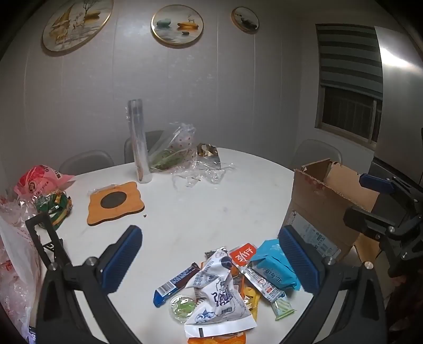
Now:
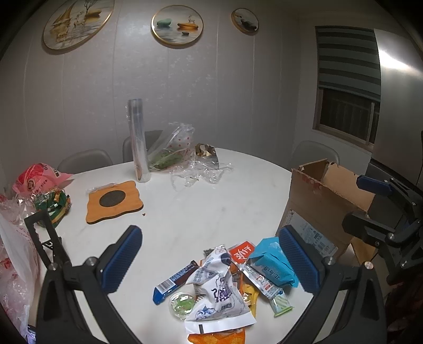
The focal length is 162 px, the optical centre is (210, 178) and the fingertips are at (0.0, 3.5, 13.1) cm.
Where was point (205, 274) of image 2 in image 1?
[205, 278]
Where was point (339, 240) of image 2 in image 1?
[341, 242]
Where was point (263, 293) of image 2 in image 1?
[264, 296]
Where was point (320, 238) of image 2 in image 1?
[322, 240]
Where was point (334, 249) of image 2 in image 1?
[337, 251]
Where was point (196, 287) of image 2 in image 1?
[197, 290]
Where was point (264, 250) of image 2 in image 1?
[266, 252]
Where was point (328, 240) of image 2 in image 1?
[330, 242]
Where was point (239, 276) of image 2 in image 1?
[241, 278]
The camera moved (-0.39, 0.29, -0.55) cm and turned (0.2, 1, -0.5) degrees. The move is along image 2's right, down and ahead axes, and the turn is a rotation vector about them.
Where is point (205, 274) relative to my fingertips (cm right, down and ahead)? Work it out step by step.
Match in image 1: (205, 278)
Lens distortion: too large to triangulate
Estimated depth ≈ 17.7 cm
Right of the camera ≈ -0.6 cm
Down from the camera ≈ 12.0 cm
From the fingertips = (right, down, depth) − fingertips = (-0.6, 12.0, 17.7) − (0.0, 3.5, 13.1) = (-0.6, 8.5, 4.6) cm
Between the fingers? no
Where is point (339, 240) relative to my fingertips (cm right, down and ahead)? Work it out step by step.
Match in image 1: (341, 242)
Lens distortion: too large to triangulate
Estimated depth ≈ 18.6 cm
Right of the camera ≈ 20.8 cm
Down from the camera ≈ 10.0 cm
From the fingertips = (right, down, depth) − fingertips = (20.8, 10.0, 18.6) − (0.0, 3.5, 13.1) = (20.8, 6.5, 5.5) cm
Between the fingers? no
